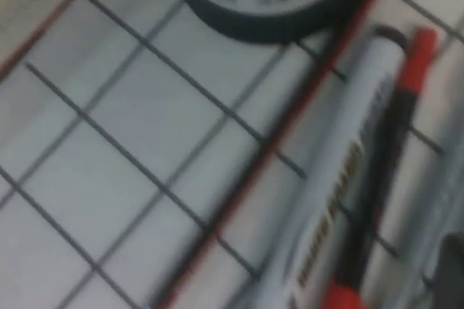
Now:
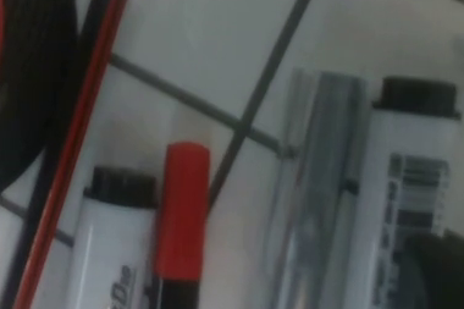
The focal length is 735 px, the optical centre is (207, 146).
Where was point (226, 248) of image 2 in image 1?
[432, 90]
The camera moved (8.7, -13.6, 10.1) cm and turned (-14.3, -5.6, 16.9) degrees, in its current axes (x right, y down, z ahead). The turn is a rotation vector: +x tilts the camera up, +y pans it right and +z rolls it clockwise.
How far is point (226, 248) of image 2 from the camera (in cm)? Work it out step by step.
Same point in image 1: (432, 90)
Lens distortion: small
With the camera's turn undone = (432, 90) rotated by (14.3, 5.6, -16.9) degrees = (473, -188)
Shift in y = -188 - 248 = -436 px
Pixels from centre = -188 - 146 = -334 px
Depth = (focal length * move down - pixels from centre * move ahead) / shift = (735 * (-13.6) - (-334) * 10.1) / (-436) = (-9996 - (-3373.4)) / (-436) = -6622.6 / (-436) = 15.2 cm
